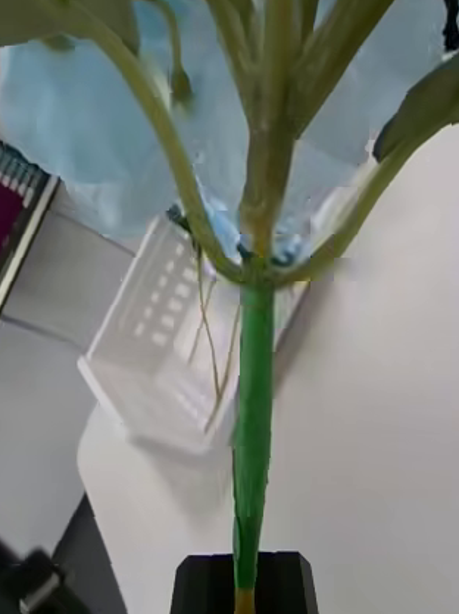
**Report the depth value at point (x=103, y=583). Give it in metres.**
2.22 m

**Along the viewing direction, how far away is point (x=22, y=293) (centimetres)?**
220 cm

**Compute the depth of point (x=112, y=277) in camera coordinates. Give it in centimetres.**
235 cm

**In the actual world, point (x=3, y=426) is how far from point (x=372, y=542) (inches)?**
86 in

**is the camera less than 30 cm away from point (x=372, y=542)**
no

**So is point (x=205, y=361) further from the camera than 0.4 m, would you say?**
yes

